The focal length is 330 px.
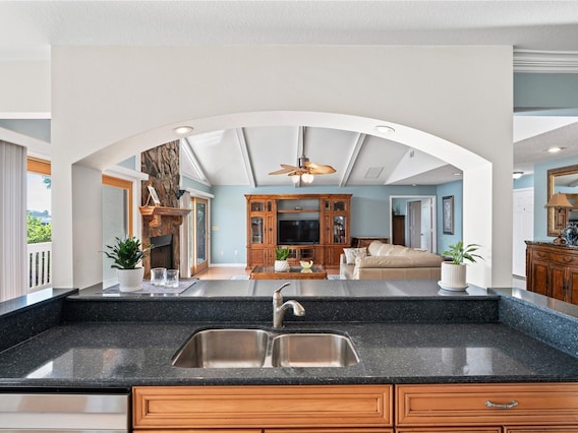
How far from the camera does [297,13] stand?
153cm

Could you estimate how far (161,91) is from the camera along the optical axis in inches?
71.5

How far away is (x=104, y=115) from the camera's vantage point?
1.81m

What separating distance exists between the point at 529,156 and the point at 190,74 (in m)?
4.40

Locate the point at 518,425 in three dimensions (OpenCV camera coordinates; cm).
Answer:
(82, 75, 117)

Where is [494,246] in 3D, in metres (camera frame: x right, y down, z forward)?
(1.15, 0.17, 1.84)

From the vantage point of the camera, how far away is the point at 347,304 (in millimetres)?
1736

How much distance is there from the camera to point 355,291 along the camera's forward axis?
1861 millimetres

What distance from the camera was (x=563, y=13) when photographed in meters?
1.51

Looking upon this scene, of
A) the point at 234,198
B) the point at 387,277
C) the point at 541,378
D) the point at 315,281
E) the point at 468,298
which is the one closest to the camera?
the point at 541,378

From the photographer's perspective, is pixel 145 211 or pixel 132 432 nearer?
pixel 132 432

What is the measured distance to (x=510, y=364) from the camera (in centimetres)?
124

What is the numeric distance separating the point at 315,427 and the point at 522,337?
1.06 meters

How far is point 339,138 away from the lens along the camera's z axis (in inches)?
255

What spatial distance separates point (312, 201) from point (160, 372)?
25.1 feet

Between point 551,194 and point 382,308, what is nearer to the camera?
point 382,308

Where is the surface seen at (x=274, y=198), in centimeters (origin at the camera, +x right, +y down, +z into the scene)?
(-38, -46, 844)

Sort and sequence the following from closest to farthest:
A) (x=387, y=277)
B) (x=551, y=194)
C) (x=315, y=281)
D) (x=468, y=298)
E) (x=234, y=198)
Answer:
1. (x=468, y=298)
2. (x=315, y=281)
3. (x=387, y=277)
4. (x=551, y=194)
5. (x=234, y=198)

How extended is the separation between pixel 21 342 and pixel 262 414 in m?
1.14

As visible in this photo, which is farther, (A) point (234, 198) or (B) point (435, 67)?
(A) point (234, 198)

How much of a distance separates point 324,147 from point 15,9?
569 cm

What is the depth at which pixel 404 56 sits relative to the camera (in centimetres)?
183

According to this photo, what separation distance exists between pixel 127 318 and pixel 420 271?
3.21 m
